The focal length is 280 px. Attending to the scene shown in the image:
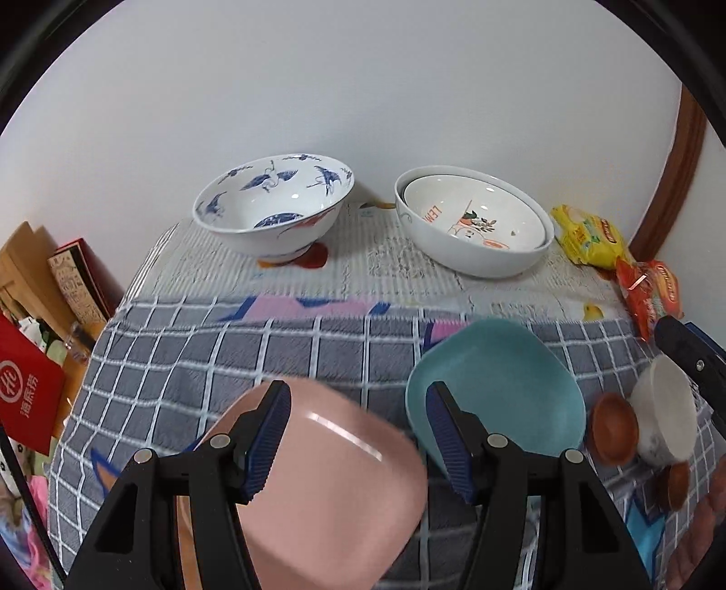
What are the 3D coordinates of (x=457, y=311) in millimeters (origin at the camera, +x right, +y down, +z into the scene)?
(94, -4, 253)

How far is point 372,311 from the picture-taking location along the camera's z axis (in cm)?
24.8

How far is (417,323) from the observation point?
0.241 meters

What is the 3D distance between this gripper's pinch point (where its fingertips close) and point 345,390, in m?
0.085

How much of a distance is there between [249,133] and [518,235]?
1.256 ft

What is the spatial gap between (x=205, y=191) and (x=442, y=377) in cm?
32.1

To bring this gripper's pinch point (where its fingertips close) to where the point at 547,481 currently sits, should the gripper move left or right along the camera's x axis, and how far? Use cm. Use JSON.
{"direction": "right", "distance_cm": 5.6}

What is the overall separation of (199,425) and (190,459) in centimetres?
14.4

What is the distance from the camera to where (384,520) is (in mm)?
140

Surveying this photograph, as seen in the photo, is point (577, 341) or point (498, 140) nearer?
point (577, 341)

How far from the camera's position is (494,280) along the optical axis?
290 mm

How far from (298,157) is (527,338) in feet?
1.111

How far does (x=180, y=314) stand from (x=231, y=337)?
0.293ft

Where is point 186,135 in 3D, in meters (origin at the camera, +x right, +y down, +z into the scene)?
(-0.247, -0.258, 0.281)

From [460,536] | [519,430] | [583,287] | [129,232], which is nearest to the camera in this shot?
[460,536]

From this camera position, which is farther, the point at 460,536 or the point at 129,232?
the point at 129,232

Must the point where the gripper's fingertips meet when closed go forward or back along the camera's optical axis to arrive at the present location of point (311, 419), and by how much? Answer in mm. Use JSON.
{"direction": "forward", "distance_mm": 54}

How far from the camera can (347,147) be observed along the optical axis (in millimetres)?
328

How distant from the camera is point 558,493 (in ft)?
0.165

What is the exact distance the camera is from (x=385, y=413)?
0.200 meters

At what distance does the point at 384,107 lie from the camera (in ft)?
0.934

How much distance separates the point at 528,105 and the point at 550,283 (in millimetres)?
261

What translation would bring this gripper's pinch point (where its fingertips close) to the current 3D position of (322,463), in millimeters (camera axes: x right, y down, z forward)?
(-24, 67, 41)

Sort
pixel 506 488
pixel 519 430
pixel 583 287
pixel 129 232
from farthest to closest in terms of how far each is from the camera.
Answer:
pixel 129 232 → pixel 583 287 → pixel 519 430 → pixel 506 488

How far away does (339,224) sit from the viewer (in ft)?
1.168

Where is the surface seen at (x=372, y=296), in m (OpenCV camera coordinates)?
(0.014, -0.019, 0.275)

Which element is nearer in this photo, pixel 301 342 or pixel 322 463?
pixel 322 463
